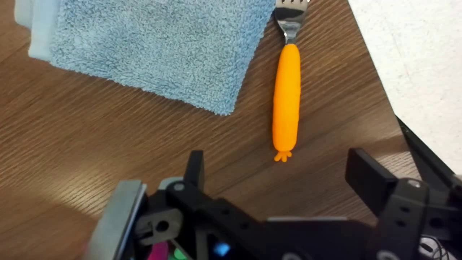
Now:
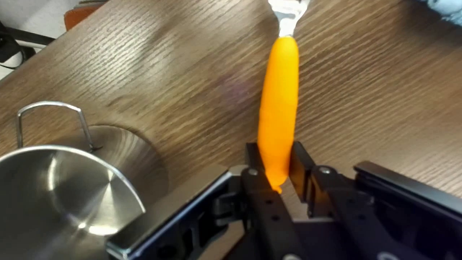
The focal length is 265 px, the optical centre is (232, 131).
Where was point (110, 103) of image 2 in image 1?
out of view
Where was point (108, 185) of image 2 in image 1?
out of view
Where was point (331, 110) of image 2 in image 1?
[4, 124]
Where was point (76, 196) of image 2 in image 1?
out of view
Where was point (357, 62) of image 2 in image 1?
[12, 85]
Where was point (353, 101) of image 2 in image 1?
[20, 117]
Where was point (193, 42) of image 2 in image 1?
out of view
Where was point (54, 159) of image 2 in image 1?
out of view
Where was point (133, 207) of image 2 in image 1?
out of view
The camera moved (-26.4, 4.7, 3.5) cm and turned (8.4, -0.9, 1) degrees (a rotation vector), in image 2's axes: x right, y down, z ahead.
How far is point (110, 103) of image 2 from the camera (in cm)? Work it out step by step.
Same point in image 1: out of view, so can't triangulate
Depth ≈ 18.8 cm
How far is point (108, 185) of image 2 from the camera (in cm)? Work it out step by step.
Same point in image 1: out of view, so can't triangulate
Depth ≈ 20.1 cm
